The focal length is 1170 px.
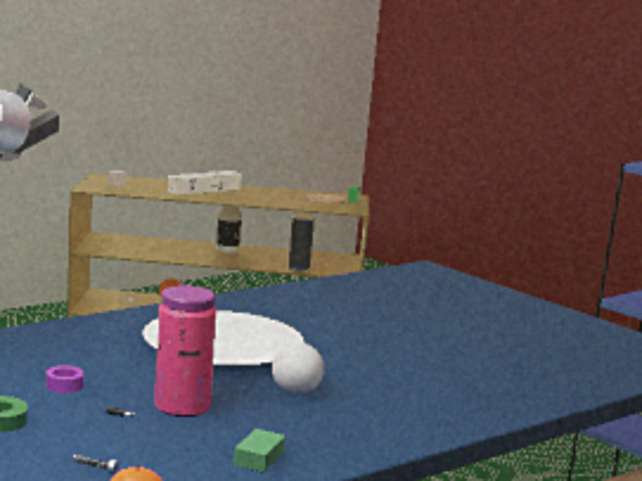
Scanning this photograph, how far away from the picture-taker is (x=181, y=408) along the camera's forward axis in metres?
1.406

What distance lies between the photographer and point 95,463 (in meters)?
1.246

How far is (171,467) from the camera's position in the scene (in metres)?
1.275

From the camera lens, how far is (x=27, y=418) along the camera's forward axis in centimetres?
135.1

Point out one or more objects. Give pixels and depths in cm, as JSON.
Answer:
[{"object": "ball", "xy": [297, 368], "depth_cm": 149.0}, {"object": "block", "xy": [259, 451], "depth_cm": 128.6}]

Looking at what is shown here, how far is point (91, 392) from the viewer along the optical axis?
1.466 m

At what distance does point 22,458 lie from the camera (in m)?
1.259

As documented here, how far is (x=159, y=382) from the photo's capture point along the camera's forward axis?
4.633 ft
